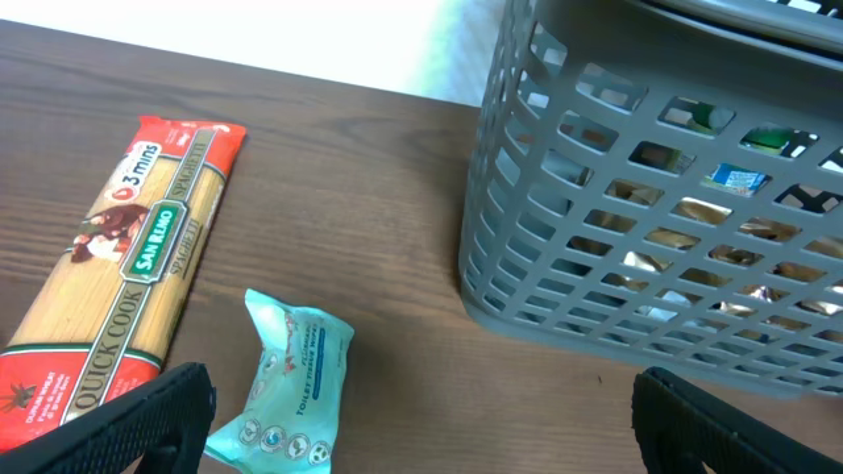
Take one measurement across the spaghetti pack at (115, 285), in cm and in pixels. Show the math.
Real span ≈ 9.1 cm
Opposite edges: (62, 254), (175, 322)
Apparent span = √((175 − 62)² + (322 − 254)²) = 132 px
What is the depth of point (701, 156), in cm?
18.7
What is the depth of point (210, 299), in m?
0.33
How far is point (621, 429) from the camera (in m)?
0.33
